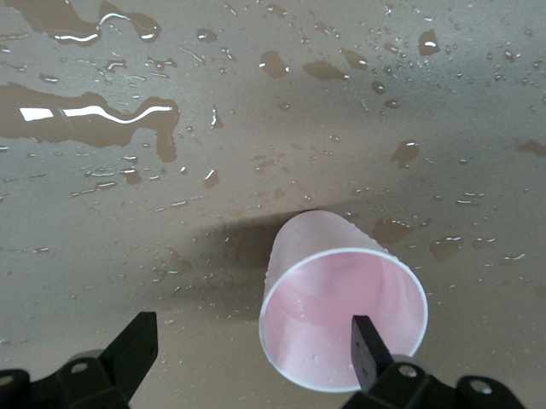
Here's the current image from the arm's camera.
> Figure out whether the cup @ [330, 274] lies left or right of the hand.
right
> Forward gap along the approach axis between gripper tips and the cup @ [330, 274]? Use cm.
5.8 cm
> Which direction along the image's vertical axis must the gripper shift to point at the cup @ [330, 274]?
up
